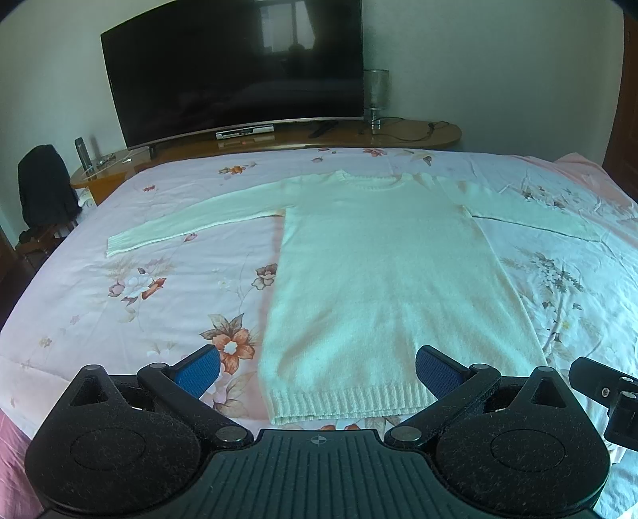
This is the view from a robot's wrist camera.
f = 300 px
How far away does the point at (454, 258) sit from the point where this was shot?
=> 446 millimeters
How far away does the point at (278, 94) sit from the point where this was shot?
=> 1090 millimeters
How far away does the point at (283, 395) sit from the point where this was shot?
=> 300 millimeters
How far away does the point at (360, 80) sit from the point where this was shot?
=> 1024 millimeters
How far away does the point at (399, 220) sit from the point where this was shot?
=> 529 millimeters
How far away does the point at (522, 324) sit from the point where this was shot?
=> 340 millimeters
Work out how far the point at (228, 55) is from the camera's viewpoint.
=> 951 millimeters
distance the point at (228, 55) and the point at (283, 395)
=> 1280 millimeters
